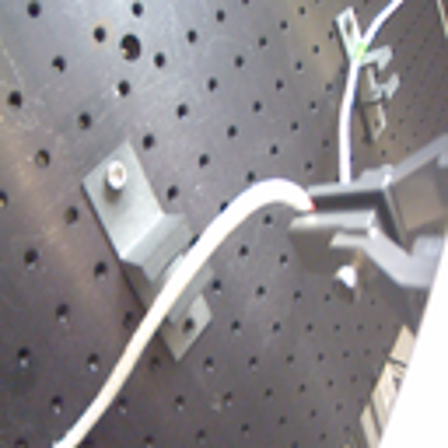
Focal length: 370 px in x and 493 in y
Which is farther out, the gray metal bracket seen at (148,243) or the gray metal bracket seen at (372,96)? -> the gray metal bracket seen at (372,96)
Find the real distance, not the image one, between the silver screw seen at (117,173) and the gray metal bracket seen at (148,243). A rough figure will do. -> approximately 1 inch
